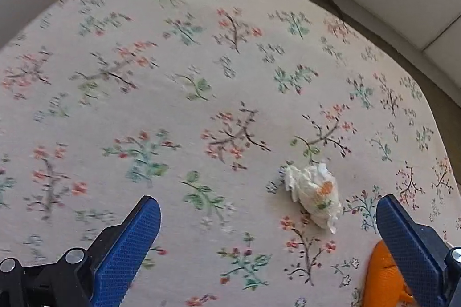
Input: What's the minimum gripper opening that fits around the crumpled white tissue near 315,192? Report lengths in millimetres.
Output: About 34 mm across.
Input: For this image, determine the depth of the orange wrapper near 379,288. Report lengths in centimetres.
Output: Approximately 18.6 cm.
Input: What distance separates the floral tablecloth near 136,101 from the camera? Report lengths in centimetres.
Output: About 20.1 cm from the camera.
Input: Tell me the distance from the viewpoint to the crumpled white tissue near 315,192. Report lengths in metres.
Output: Around 0.204 m.
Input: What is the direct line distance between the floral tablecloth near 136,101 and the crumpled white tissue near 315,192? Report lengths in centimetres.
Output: Just about 15.7 cm.
